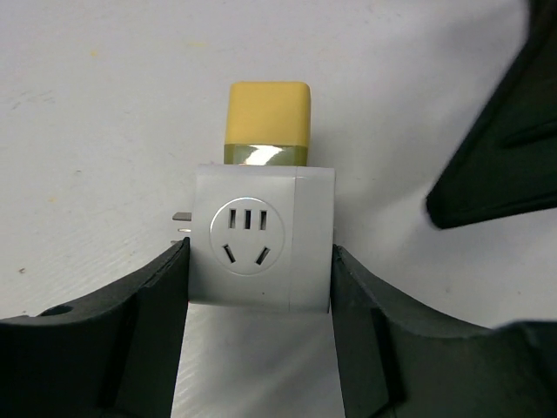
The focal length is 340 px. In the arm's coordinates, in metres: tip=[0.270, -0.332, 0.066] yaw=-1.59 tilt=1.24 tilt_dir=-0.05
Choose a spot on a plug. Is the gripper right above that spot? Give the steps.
Plug: at (262, 221)
Where the gripper would land: (263, 251)
Error right in the image: about -0.002 m
Error up in the image: about 0.008 m
Image right, in the arm's axes = (cos(yaw), sin(yaw)) = (cos(-1.59), sin(-1.59)) = (-0.019, -1.000)
Image up, in the arm's axes = (-sin(yaw), cos(yaw)) = (1.000, -0.019)
Move = error right * image right + error up * image up = -0.002 * (-0.019, -1.000) + 0.008 * (1.000, -0.019) = (0.008, 0.002) m
Target = tip + move = (0.270, -0.332) + (0.008, 0.002) = (0.278, -0.330) m
Length of the move = sqrt(0.008^2 + 0.002^2) = 0.008 m
Lined up (within 0.02 m)? 0.008 < 0.02, so yes
